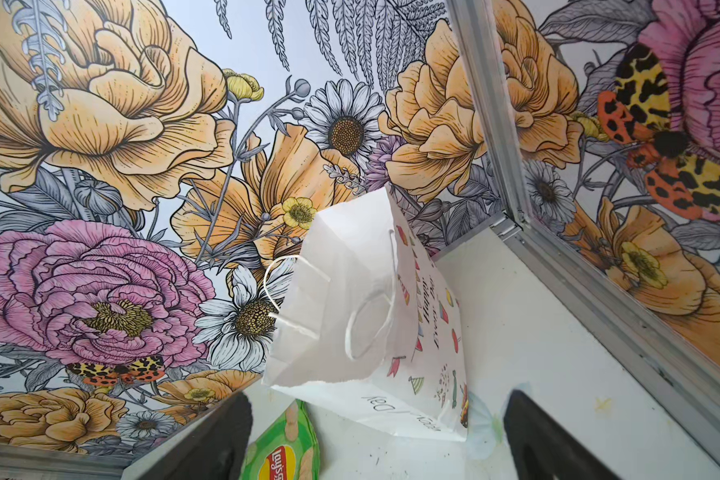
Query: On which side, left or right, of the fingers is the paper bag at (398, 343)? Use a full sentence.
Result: The paper bag lies to the gripper's right.
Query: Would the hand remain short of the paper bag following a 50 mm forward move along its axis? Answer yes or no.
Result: Yes.
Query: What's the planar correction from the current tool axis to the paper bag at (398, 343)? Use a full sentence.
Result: You'd move 20 mm right and 76 mm down.
